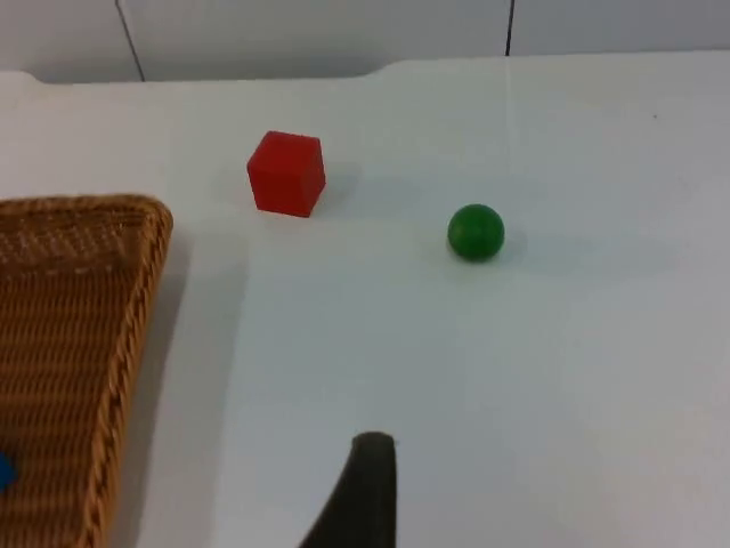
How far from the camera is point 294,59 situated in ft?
2.50

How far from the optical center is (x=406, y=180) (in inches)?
24.10

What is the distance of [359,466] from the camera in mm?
102

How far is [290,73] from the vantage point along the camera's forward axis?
777 mm

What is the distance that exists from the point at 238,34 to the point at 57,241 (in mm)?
327

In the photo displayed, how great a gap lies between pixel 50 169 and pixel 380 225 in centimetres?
32.4

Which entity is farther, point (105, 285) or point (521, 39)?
point (521, 39)

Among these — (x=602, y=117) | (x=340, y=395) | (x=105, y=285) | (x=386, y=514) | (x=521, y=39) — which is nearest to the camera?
(x=386, y=514)

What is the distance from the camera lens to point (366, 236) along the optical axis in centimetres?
57.0

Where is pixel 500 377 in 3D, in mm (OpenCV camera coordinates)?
(92, 57, 471)

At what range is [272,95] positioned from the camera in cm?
71.6

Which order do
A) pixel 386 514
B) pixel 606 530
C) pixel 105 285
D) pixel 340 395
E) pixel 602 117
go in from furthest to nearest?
pixel 602 117
pixel 105 285
pixel 340 395
pixel 606 530
pixel 386 514

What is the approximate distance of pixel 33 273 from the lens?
553 millimetres

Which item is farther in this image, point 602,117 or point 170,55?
point 170,55

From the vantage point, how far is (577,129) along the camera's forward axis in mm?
641

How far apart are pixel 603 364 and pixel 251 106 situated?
43.2 cm

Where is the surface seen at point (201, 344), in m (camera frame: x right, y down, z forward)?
(-0.119, 0.037, 0.509)

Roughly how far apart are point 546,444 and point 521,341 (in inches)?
3.15

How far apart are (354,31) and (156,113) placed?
0.22 metres

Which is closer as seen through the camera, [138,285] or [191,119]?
[138,285]

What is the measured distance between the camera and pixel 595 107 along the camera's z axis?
660 millimetres

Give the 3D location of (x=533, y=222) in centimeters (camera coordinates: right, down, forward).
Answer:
(13.8, -5.8, 56.6)

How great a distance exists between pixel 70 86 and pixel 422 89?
0.38 m
